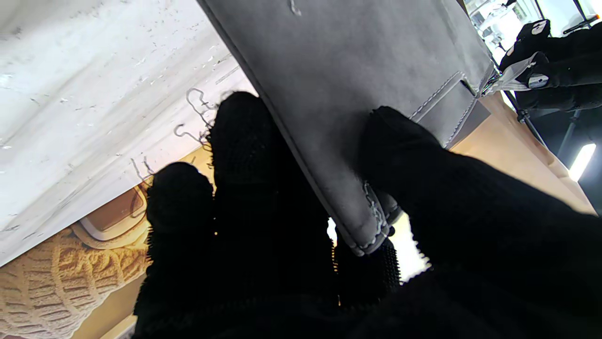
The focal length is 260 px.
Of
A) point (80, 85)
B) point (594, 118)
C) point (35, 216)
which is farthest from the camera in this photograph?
point (594, 118)

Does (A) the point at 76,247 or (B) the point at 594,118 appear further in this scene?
(B) the point at 594,118

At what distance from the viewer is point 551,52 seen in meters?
0.271

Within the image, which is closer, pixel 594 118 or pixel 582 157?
pixel 582 157

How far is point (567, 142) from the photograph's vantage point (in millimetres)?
3852

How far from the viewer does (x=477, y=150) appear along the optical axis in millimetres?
821

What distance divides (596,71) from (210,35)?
34.0 centimetres

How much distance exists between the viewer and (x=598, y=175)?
322.2cm

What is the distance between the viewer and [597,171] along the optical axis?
3231 millimetres

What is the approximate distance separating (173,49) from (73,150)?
14.5cm

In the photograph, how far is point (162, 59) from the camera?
0.217 m

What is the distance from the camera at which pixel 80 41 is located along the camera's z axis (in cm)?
15.3

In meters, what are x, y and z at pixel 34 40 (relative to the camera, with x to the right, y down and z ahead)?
(-0.142, -0.069, 0.135)

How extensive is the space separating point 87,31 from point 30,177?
0.600ft

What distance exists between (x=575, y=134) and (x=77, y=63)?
18.850 feet

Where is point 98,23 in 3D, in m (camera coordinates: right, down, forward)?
(-0.120, -0.087, 0.151)

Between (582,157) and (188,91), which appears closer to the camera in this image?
(188,91)

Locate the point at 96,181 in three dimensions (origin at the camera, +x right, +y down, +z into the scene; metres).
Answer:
(-0.279, 0.017, 0.350)

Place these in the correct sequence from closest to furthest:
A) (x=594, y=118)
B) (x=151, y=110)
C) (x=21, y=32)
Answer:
1. (x=21, y=32)
2. (x=151, y=110)
3. (x=594, y=118)

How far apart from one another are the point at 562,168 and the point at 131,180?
137.4 cm

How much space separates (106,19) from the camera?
0.499 ft

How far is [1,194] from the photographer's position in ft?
0.766

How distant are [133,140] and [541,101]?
18.07 inches
